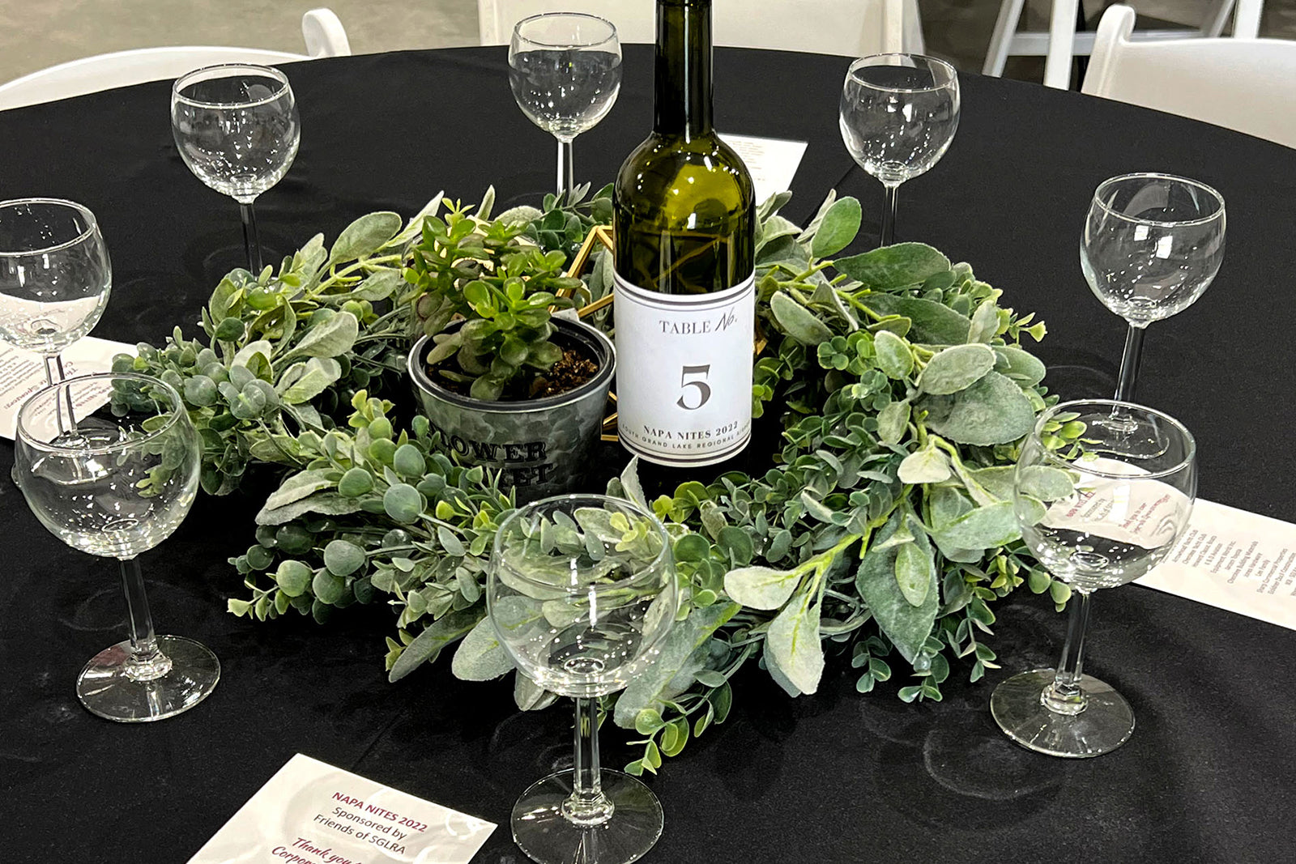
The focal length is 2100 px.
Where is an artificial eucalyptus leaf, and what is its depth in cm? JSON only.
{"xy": [892, 596], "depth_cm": 95.8}
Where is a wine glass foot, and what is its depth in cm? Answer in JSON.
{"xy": [152, 693], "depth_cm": 98.2}
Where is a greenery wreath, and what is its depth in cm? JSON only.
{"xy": [743, 544], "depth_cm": 95.5}
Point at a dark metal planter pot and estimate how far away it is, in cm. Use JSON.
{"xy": [526, 427], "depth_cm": 101.0}
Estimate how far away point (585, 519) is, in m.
0.87
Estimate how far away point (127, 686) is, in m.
0.99
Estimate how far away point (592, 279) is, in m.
1.15
